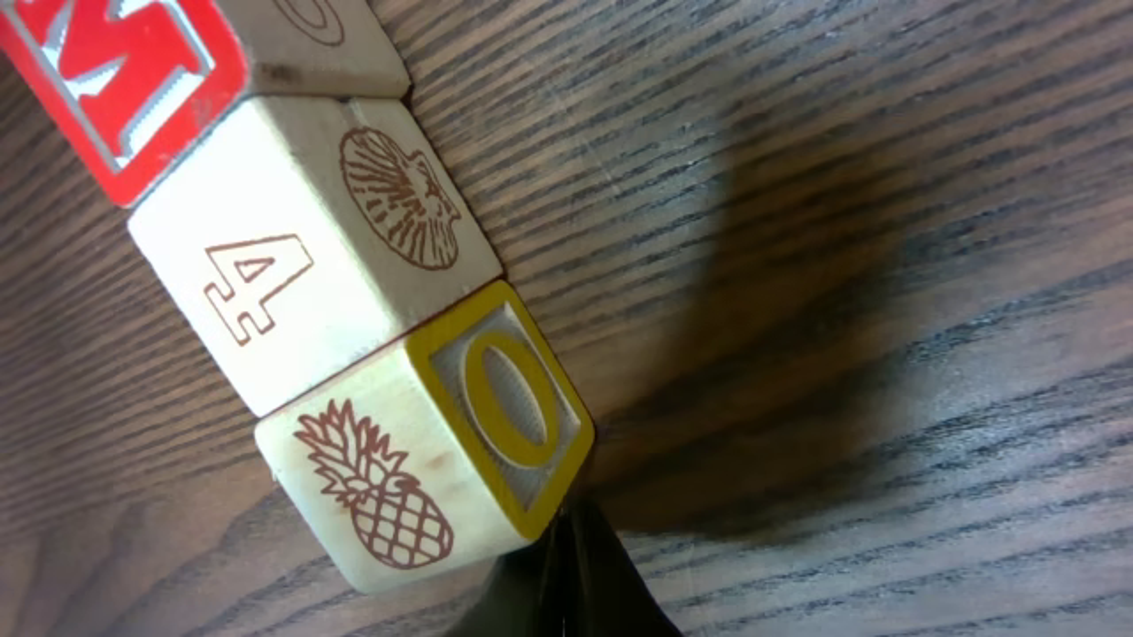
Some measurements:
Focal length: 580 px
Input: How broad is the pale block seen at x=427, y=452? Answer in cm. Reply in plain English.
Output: To grasp the pale block seen at x=427, y=452, the gripper must open about 2.8 cm.
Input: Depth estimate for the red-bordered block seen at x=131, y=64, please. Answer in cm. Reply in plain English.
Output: From where the picture was taken, the red-bordered block seen at x=131, y=64 is about 6.5 cm away.
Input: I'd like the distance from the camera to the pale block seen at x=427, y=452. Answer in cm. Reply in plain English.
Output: The pale block seen at x=427, y=452 appears at a camera distance of 6.7 cm.
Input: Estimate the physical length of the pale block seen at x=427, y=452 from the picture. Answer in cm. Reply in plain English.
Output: The maximum extent of the pale block seen at x=427, y=452 is roughly 4.1 cm.
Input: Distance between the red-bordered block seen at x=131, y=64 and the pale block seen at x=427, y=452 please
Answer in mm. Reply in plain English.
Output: The pale block seen at x=427, y=452 lies at a distance from the red-bordered block seen at x=131, y=64 of about 56 mm.
